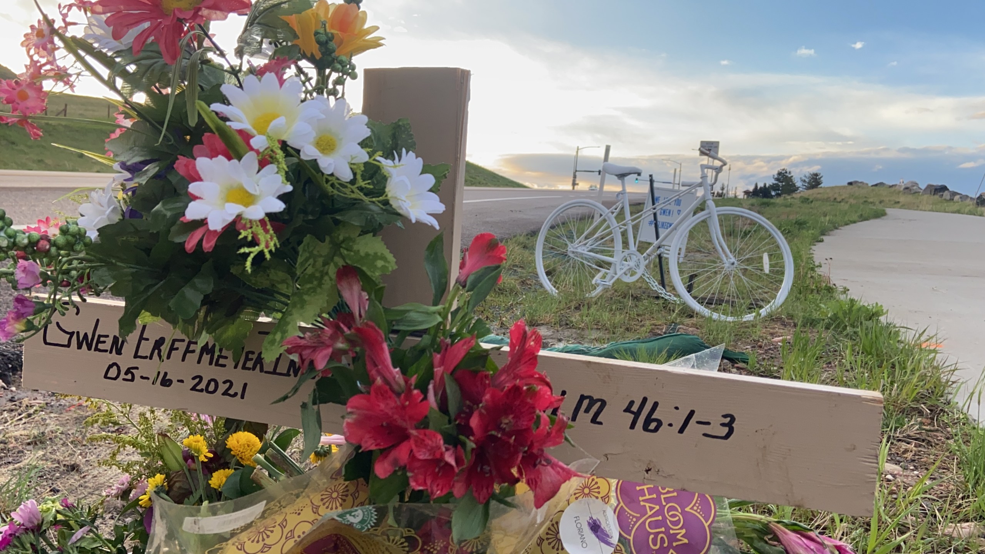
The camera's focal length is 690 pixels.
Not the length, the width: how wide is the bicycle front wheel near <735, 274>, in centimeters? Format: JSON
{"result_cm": 68.4}
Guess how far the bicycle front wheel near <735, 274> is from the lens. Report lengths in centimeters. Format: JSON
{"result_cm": 383.0}
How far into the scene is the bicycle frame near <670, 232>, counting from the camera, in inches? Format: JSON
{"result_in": 148.2}
